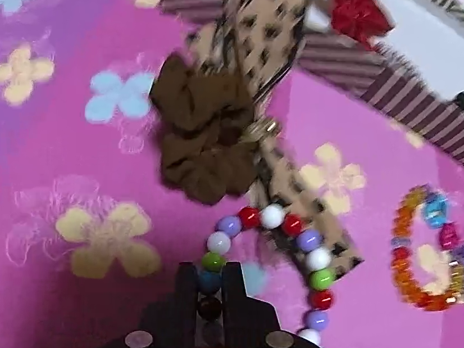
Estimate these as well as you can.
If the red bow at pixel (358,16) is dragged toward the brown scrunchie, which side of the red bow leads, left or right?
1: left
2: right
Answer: 1: left
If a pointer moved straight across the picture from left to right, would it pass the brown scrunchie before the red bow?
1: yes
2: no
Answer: 1: yes
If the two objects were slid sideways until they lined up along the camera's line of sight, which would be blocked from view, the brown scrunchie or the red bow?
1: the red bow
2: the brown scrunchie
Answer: 1: the red bow
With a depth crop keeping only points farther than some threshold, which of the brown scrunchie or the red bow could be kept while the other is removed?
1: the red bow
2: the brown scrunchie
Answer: 1: the red bow
